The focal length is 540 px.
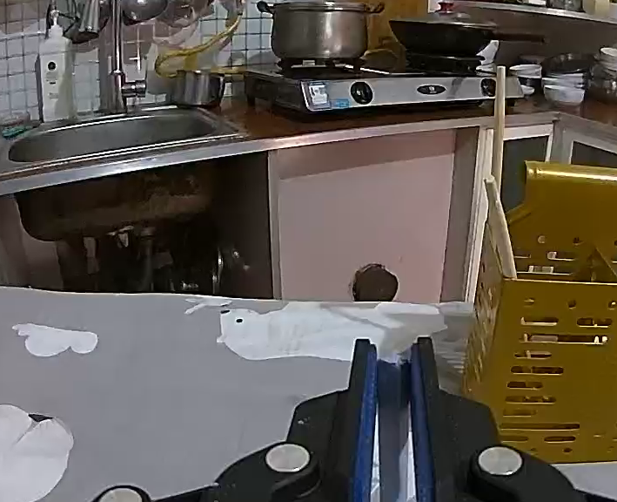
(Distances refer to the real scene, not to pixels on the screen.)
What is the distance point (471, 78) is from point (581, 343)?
1242 millimetres

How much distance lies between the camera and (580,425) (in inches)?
10.85

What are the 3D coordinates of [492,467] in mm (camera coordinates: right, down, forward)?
(28, 34, 75)

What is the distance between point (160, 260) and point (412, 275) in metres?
0.71

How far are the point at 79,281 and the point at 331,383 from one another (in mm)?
1307

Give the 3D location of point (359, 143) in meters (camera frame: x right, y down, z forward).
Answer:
(0.114, -0.243, 1.196)

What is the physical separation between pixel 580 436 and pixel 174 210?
0.94 metres

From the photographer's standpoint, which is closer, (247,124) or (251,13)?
(247,124)

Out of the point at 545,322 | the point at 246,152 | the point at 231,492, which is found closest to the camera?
the point at 231,492

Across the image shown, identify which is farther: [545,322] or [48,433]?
[48,433]

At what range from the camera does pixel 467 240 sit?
145.7cm

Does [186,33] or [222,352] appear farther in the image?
[186,33]

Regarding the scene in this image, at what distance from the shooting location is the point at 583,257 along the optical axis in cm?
31.1

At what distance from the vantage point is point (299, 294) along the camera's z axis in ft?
4.16

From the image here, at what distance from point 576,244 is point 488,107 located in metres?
1.20

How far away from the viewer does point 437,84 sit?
1288 millimetres

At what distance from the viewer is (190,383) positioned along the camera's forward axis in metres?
0.37

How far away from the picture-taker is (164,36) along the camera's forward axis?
1.36 m

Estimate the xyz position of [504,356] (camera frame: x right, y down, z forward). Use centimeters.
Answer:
(10.1, 5.6, 26.4)

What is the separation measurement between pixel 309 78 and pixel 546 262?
0.95 metres

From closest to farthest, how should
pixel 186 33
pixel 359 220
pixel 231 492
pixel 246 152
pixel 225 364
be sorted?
1. pixel 231 492
2. pixel 225 364
3. pixel 246 152
4. pixel 359 220
5. pixel 186 33

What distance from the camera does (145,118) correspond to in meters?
1.23

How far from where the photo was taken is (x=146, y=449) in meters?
0.31
